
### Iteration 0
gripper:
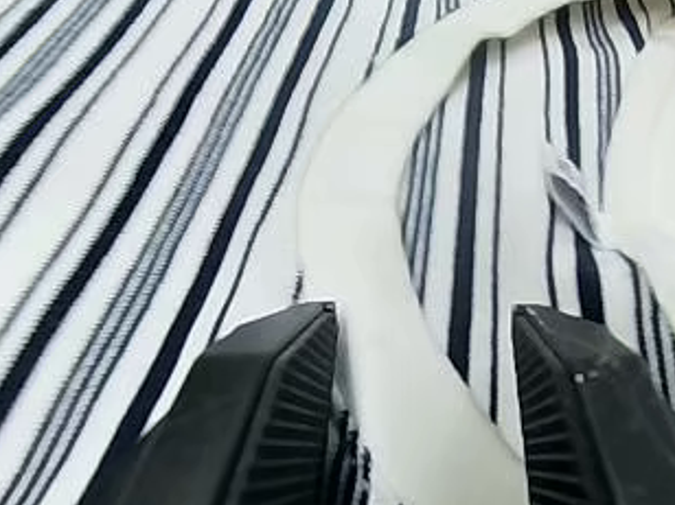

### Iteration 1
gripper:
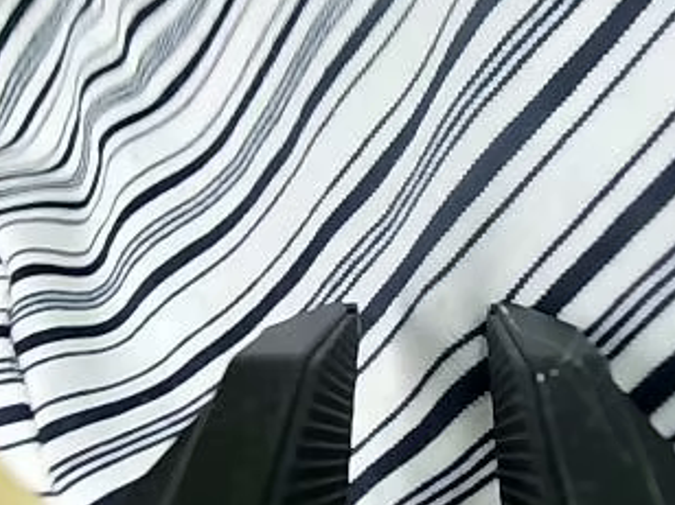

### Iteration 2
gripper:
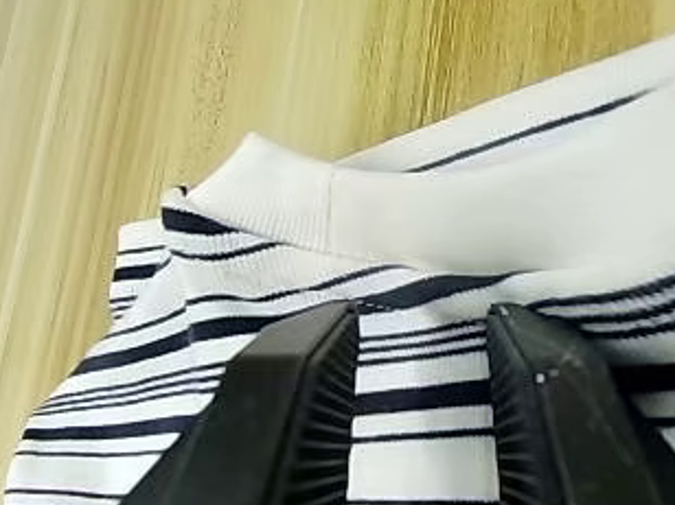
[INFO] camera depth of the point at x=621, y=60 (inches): 4
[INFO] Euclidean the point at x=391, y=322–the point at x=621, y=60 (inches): 2
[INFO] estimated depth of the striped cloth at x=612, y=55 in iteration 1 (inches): 4
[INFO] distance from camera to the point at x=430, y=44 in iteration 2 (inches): 5
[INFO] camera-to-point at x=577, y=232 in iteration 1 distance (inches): 4
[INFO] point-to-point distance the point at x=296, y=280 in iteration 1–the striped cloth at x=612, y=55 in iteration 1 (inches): 3
